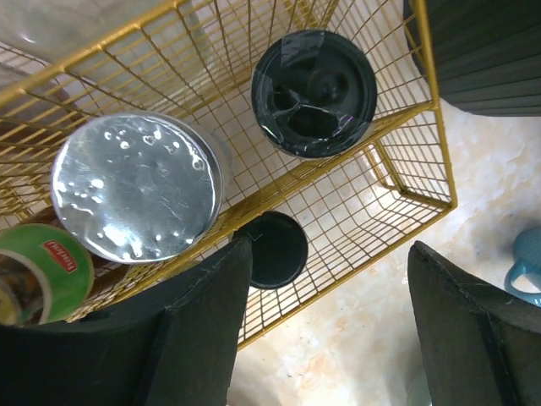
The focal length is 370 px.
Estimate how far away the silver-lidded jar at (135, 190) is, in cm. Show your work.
Actual size ≈ 5.6 cm
Endpoints: (112, 259), (161, 115)
Apparent size = √((161 - 112)² + (259 - 115)²) = 152 px
Depth = focal length · actual size / apparent size = 370 · 5.6 / 152 = 13.6 cm
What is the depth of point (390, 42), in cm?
32.8
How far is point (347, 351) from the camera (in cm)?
36.6
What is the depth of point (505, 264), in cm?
38.6
